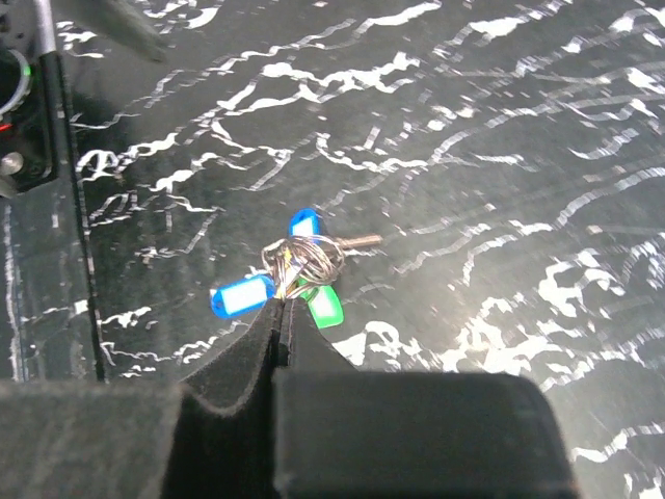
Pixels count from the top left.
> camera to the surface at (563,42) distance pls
31.6cm
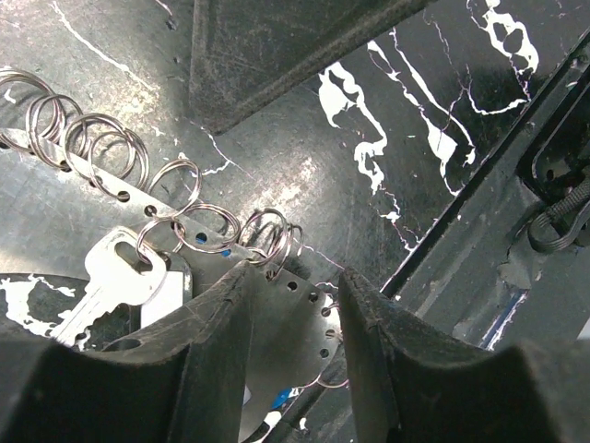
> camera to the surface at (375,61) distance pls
18.2cm
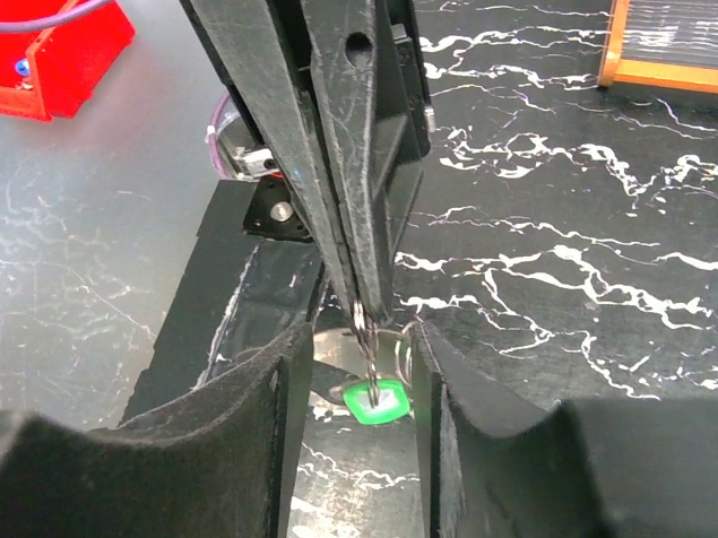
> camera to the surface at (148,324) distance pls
41.5cm
